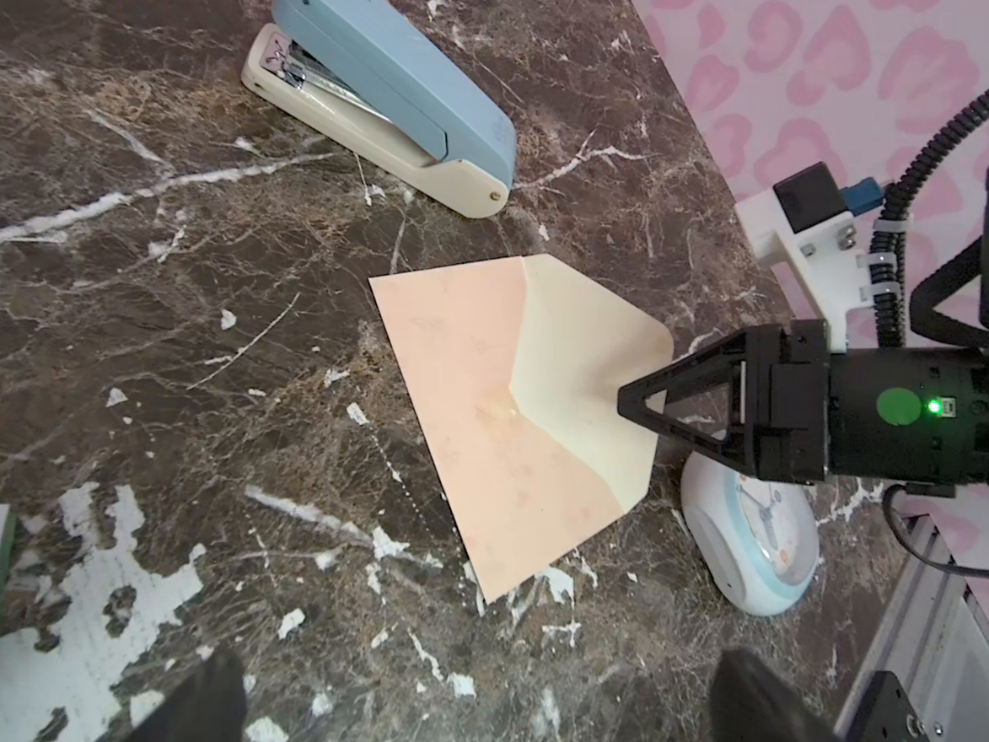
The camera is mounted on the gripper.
gripper lateral delta to the envelope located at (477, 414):
right 0.4 cm
the envelope forward separation from the gripper tips along the tool axis:
19.5 cm
